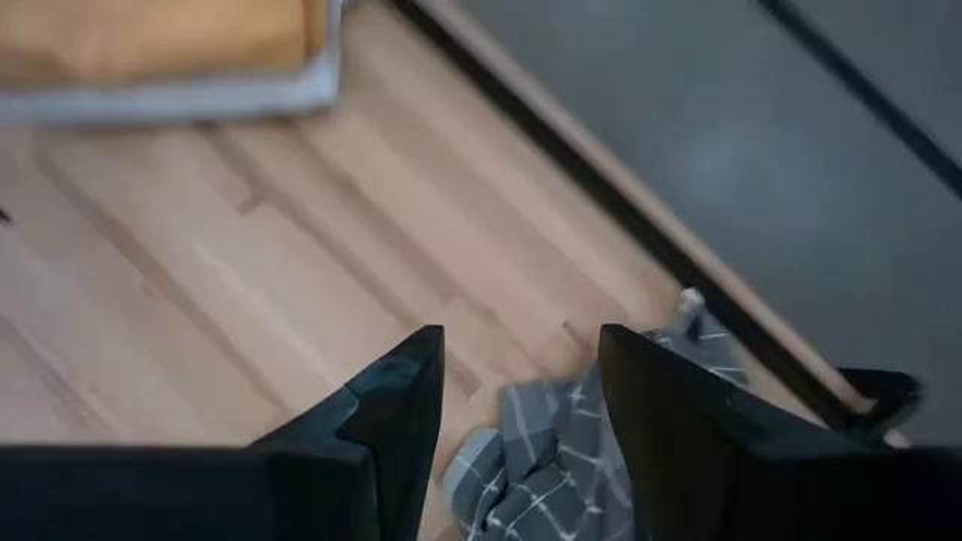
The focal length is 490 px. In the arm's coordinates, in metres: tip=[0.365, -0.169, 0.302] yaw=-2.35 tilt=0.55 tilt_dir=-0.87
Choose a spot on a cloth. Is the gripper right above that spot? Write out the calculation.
Cloth: at (535, 483)
Going straight down, the gripper lands at: (473, 362)
Error right in the picture ≈ 0.046 m
Error up in the picture ≈ -0.091 m
Picture right, in the arm's axes = (cos(yaw), sin(yaw)) = (cos(-2.35), sin(-2.35)) = (-0.703, -0.711)
Picture up, in the arm's axes = (-sin(yaw), cos(yaw)) = (0.711, -0.703)
Move = error right · picture right + error up · picture up = 0.046 · (-0.703, -0.711) + (-0.091) · (0.711, -0.703) = (-0.097, 0.031) m
Target = tip + move = (0.365, -0.169) + (-0.097, 0.031) = (0.268, -0.138) m
Length of the move = √((-0.097)² + 0.031²) = 0.102 m
Lined up (within 0.02 m)? 0.102 ≥ 0.02, so no
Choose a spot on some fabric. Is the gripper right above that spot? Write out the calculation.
Fabric: at (75, 42)
Going straight down, the gripper lands at: (473, 362)
Error right in the picture ≈ -0.303 m
Error up in the picture ≈ 0.232 m
Picture right, in the arm's axes = (cos(yaw), sin(yaw)) = (cos(-2.35), sin(-2.35)) = (-0.703, -0.711)
Picture up, in the arm's axes = (-sin(yaw), cos(yaw)) = (0.711, -0.703)
Move = error right · picture right + error up · picture up = -0.303 · (-0.703, -0.711) + 0.232 · (0.711, -0.703) = (0.378, 0.052) m
Target = tip + move = (0.365, -0.169) + (0.378, 0.052) = (0.743, -0.117) m
Length of the move = √(0.378² + 0.052²) = 0.382 m
Lined up (within 0.02 m)? 0.382 ≥ 0.02, so no
